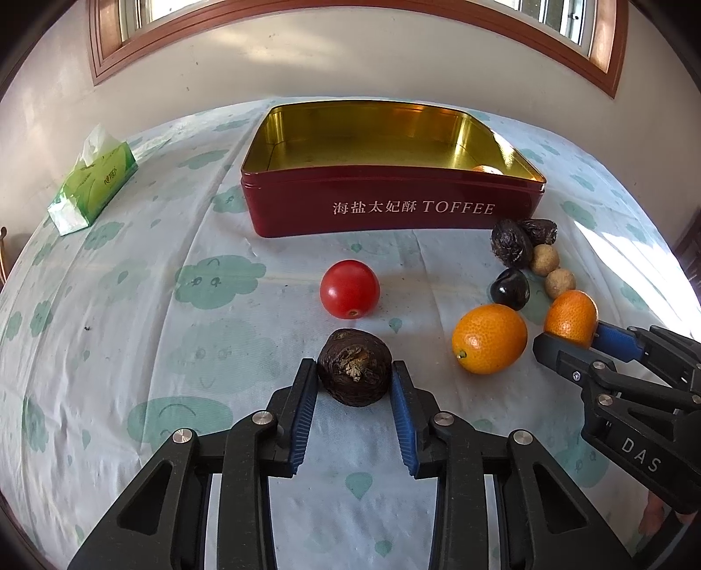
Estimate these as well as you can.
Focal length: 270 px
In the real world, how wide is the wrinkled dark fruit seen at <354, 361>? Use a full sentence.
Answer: The wrinkled dark fruit seen at <354, 361> is roughly 3.2 cm across.
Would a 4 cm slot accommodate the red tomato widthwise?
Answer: yes
